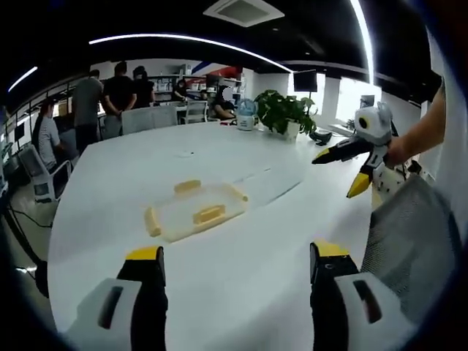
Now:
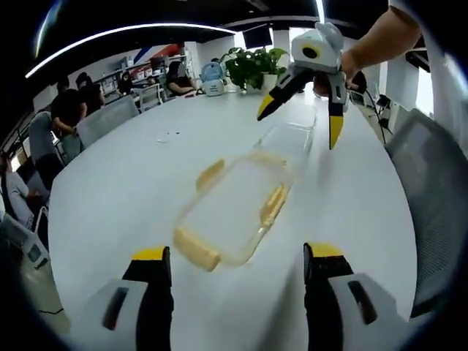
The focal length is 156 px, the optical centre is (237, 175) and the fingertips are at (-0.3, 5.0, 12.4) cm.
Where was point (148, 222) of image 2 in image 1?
[138, 202]
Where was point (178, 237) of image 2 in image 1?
[148, 214]
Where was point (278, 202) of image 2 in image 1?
[213, 218]
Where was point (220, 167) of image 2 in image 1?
[197, 185]
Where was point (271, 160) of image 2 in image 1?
[235, 193]
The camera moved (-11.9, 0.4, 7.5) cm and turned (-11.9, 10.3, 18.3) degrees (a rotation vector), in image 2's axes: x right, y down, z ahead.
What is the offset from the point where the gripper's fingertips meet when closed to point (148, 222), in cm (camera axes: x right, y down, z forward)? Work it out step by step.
Match in image 1: (138, 202)
Lens distortion: too large to triangulate
Depth ≈ 19.2 cm
Right of the camera ≈ -12.9 cm
Down from the camera ≈ 6.9 cm
Offset = (right, down, depth) - fingertips = (-12.9, 6.9, 19.2) - (-0.3, 5.0, 12.4) = (-12.6, 1.9, 6.8) cm
If I closed now, would that point be between the fingertips? no
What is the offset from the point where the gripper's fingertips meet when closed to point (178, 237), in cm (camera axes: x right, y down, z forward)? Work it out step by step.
Match in image 1: (148, 214)
Lens distortion: too large to triangulate
Depth ≈ 16.0 cm
Right of the camera ≈ -6.9 cm
Down from the camera ≈ 7.2 cm
Offset = (right, down, depth) - fingertips = (-6.9, 7.2, 16.0) - (-0.3, 5.0, 12.4) = (-6.6, 2.2, 3.6) cm
If I closed now, would that point be between the fingertips? no
